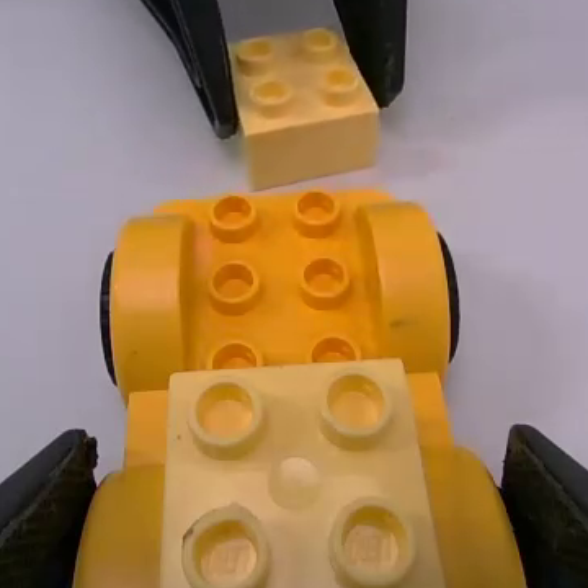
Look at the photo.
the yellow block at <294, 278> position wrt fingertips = left by 0 centimetres / up by 1 centimetre / forward by 3 centimetres
